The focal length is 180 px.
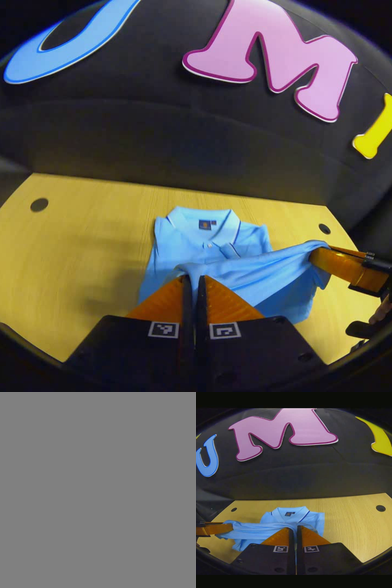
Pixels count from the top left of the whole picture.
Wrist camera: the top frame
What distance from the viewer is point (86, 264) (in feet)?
0.78

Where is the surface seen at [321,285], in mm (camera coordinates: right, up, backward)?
(167, -135, -158)

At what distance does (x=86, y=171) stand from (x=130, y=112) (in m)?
0.22

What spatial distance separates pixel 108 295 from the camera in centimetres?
20.6

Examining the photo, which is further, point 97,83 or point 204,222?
point 204,222

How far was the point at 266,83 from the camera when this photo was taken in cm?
21.5

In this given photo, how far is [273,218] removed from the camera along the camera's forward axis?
1.456 feet

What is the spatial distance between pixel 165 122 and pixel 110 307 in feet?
1.15

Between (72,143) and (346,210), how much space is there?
0.98 metres

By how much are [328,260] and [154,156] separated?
35.7 centimetres

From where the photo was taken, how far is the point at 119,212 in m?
0.36

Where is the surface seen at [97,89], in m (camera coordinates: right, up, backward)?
(-0.157, 0.191, -0.196)

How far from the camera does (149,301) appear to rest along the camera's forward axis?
3.54 inches

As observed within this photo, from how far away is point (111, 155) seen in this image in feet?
1.09

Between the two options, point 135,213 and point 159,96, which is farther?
point 135,213

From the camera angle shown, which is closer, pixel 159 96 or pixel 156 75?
pixel 156 75

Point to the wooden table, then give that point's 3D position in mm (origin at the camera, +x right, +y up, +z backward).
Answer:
[67,261], at (-230, -129, -228)

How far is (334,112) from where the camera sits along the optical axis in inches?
9.75

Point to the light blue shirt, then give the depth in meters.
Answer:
(225,256), 0.319 meters
